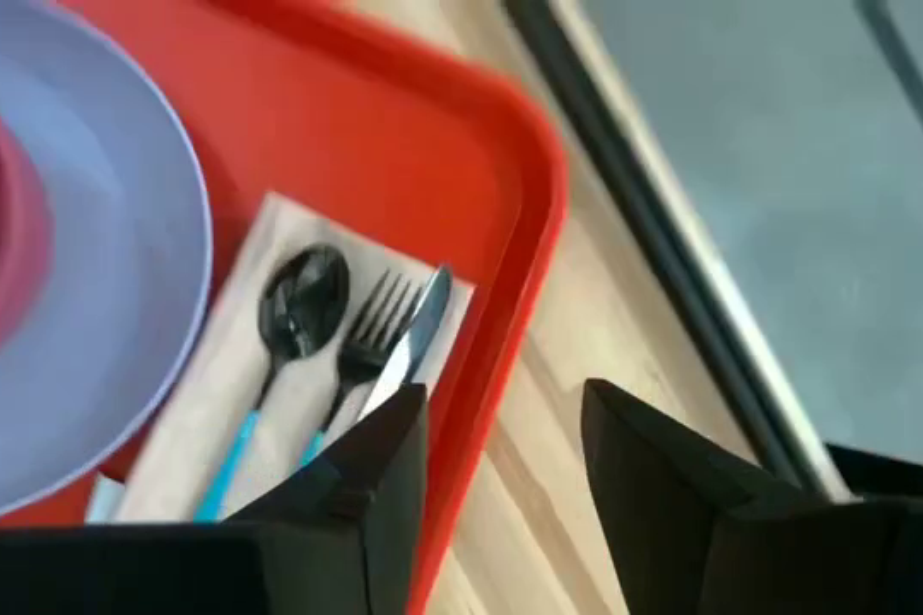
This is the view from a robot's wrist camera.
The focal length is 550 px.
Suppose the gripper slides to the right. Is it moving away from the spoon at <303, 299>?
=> Yes
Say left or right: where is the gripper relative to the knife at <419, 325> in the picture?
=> right
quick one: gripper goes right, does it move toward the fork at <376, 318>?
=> No
